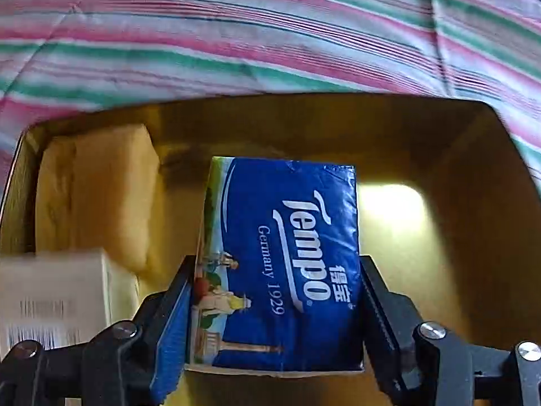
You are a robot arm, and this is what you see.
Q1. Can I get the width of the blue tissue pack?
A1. 5.0 cm.

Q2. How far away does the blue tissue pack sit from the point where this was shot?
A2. 10.0 cm.

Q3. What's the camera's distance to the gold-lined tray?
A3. 20.2 cm.

